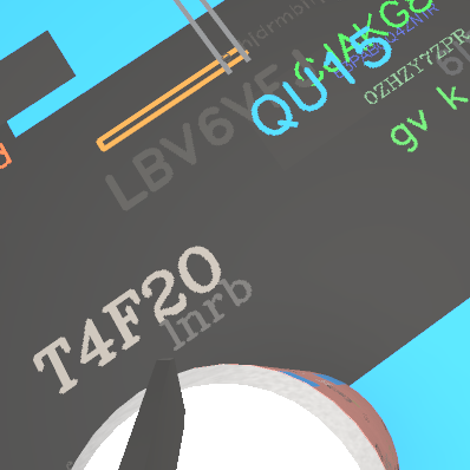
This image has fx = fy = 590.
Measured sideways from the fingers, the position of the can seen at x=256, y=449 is 2.1 cm to the left.
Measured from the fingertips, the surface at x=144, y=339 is 16.7 cm away.
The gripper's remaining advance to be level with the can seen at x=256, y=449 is 0.8 cm.
